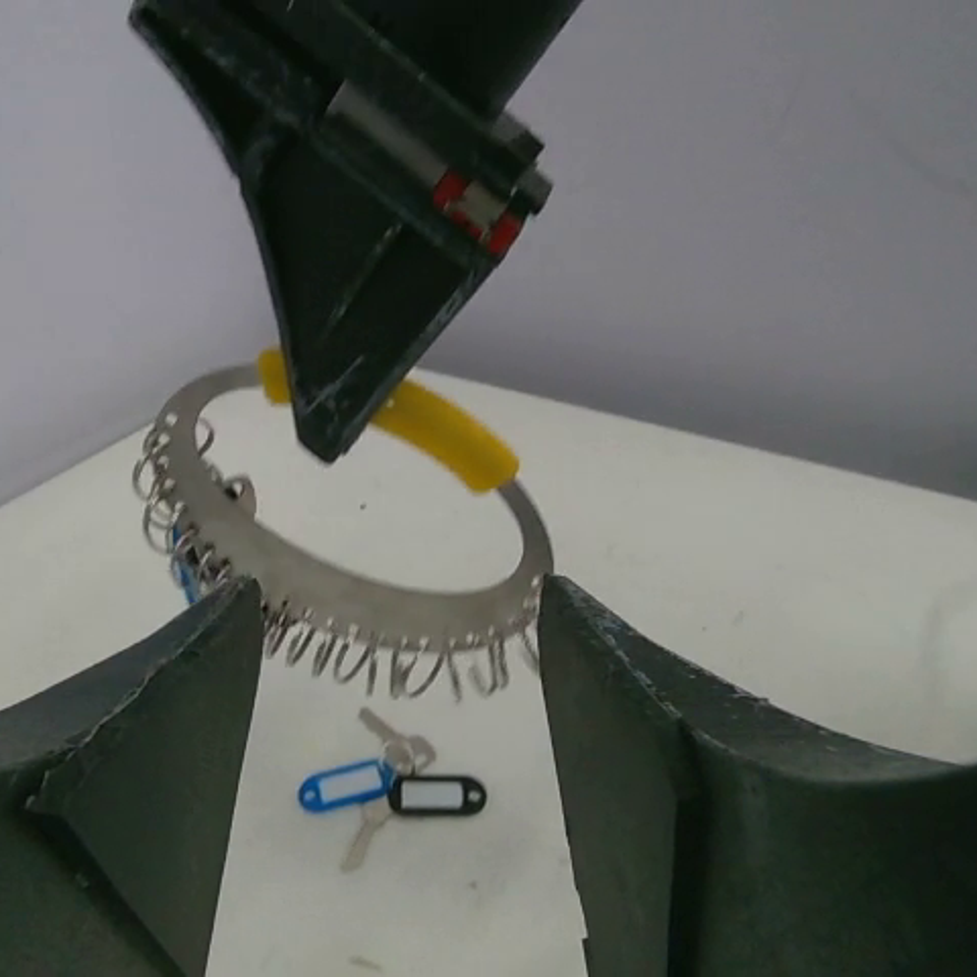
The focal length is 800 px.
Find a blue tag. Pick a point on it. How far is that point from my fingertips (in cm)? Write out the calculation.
Where the fingertips would meet: at (402, 593), depth ≈ 14.9 cm
Blue tag: at (363, 782), depth ≈ 39.9 cm
Forward = object depth − fingertip depth = 39.9 − 14.9 = 25.0 cm
Right of the fingertips ≈ -1.9 cm
Down from the fingertips ≈ 12.5 cm
Total distance = √(forward² + right² + down²) = √(25.0² + (-1.9)² + 12.5²) = 28.0 cm
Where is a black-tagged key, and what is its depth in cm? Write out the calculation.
Position in the image: (426, 794)
Edges: (389, 795), (485, 795)
Size in pixels = 485 − 389 = 96 px
Real size ≈ 4.7 cm
Depth = focal length × real size / size in pixels = 800 × 4.7 / 96 = 39.2 cm
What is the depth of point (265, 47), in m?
0.171
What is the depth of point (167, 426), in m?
0.246
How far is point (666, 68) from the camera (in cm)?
58.9
